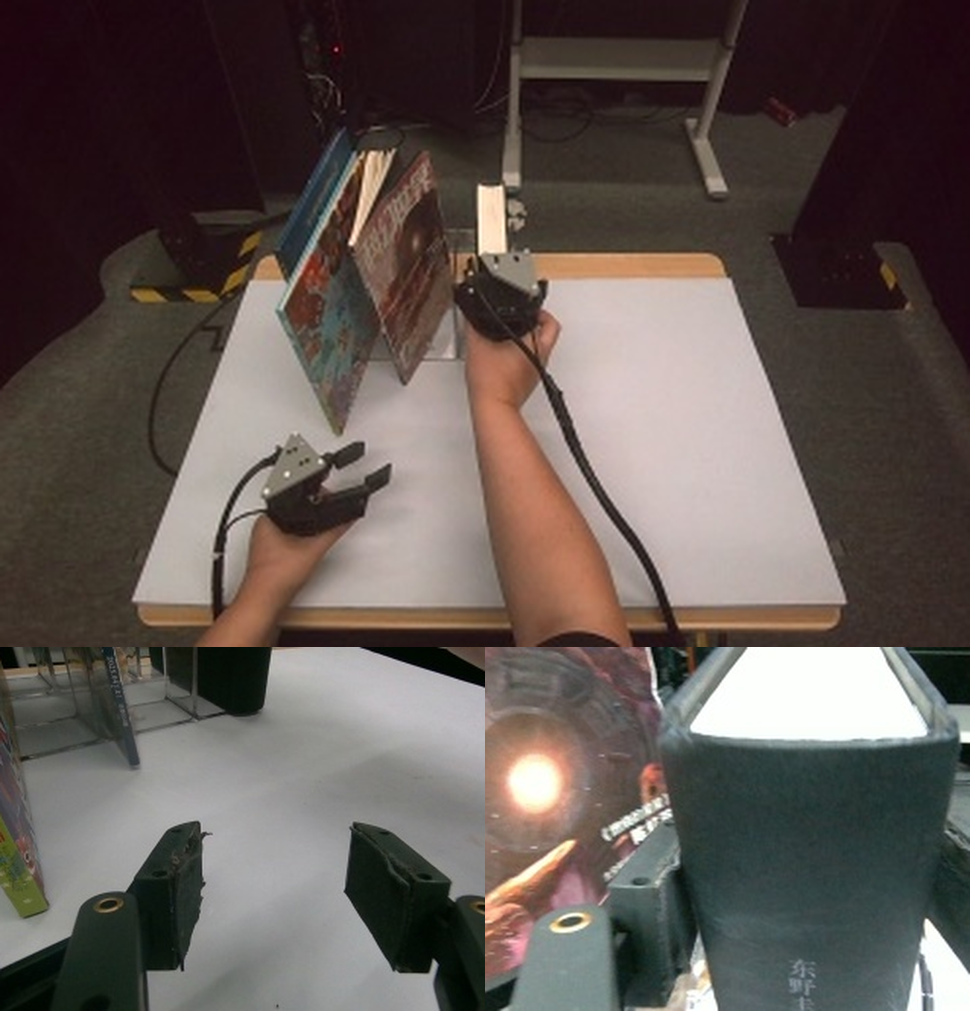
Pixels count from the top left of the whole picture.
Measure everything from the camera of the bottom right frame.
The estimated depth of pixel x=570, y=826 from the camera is 18 cm.
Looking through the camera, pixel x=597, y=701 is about 18 cm away.
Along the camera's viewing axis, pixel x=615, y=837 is 19 cm out.
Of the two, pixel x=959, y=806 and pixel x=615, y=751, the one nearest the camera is pixel x=615, y=751.
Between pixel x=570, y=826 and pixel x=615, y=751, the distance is 4 cm.
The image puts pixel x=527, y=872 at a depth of 17 cm.
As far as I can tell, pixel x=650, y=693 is 19 cm from the camera.
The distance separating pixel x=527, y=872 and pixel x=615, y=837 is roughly 4 cm.
